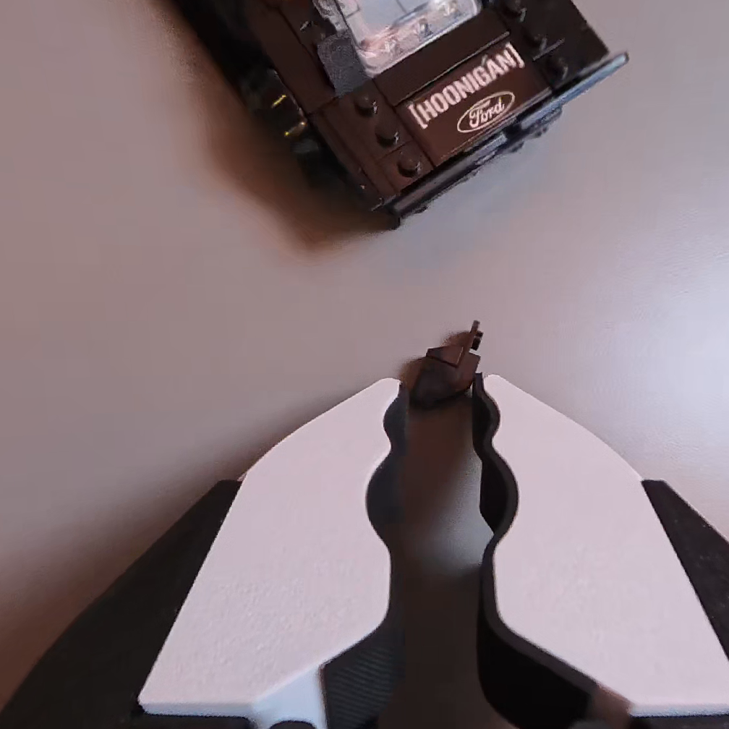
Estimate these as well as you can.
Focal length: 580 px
Along the camera's viewing axis, the point at <504, 41> is 13.3 cm out.
Relative to the camera, the point at <680, 685> sits at a depth of 5.7 cm.
Measured from the camera, the point at <721, 14> is 16.1 cm away.
From the lens, the point at <531, 9> is about 13.3 cm away.
Between the point at <545, 656> and the point at <151, 505>, the one that lies farther from the camera is the point at <151, 505>.
